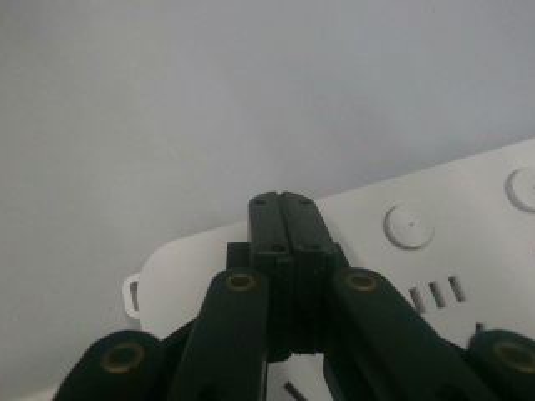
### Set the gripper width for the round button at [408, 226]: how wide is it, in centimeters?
1.4 cm

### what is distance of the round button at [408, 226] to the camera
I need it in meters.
0.112 m

